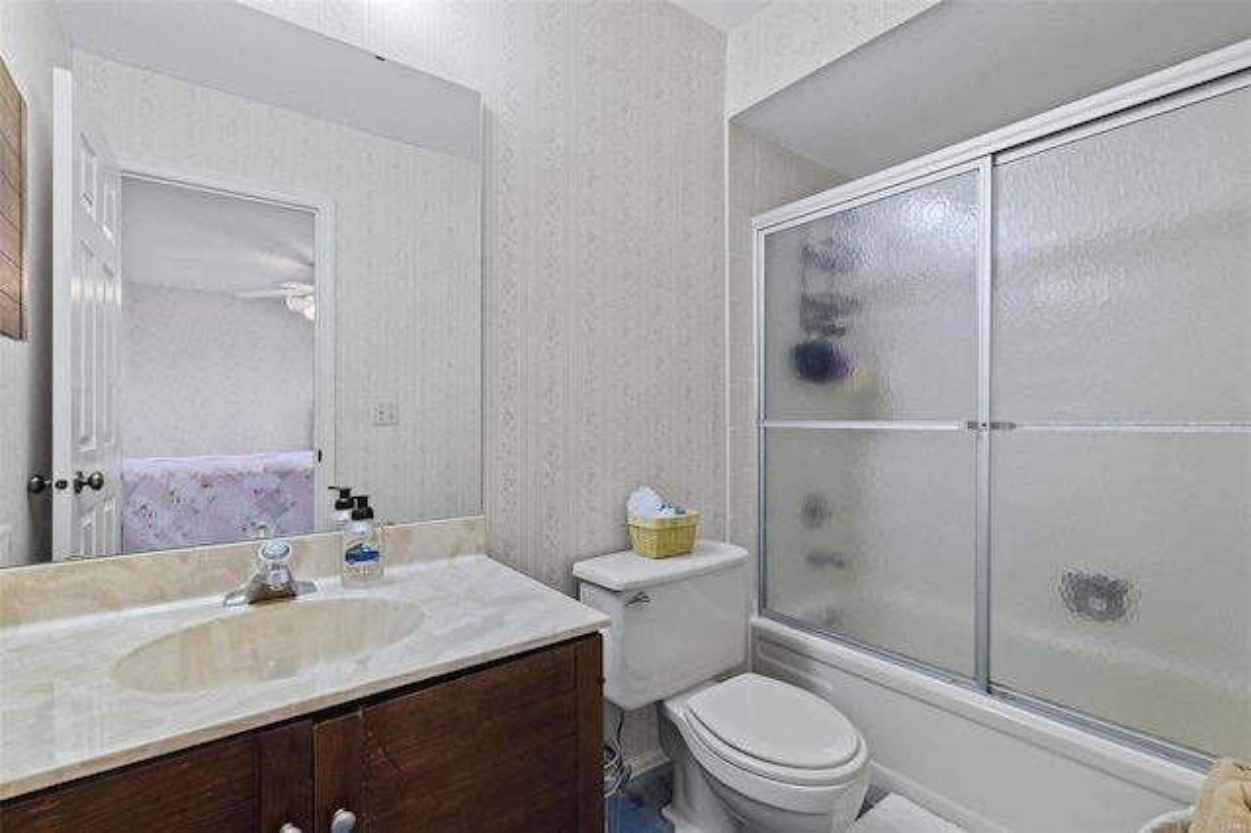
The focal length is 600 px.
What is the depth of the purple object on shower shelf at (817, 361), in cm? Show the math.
Endpoints: (790, 362), (851, 362)
Physical span ≈ 20.9 cm
Span in the image = 851 - 790 = 61 px
Distance from the camera = focal length * physical span / span in the image = 600 * 20.9 / 61 = 205.6 cm
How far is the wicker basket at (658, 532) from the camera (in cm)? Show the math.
Endpoints: (629, 537), (697, 534)
Physical span ≈ 19.5 cm
Span in the image = sqrt((697 - 629)^2 + (537 - 534)^2) = 68 px
Distance from the camera = focal length * physical span / span in the image = 600 * 19.5 / 68 = 172.1 cm
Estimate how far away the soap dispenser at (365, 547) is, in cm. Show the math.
Endpoints: (362, 495), (362, 585)
Physical span ≈ 18.9 cm
Span in the image = 585 - 495 = 90 px
Distance from the camera = focal length * physical span / span in the image = 600 * 18.9 / 90 = 126.0 cm
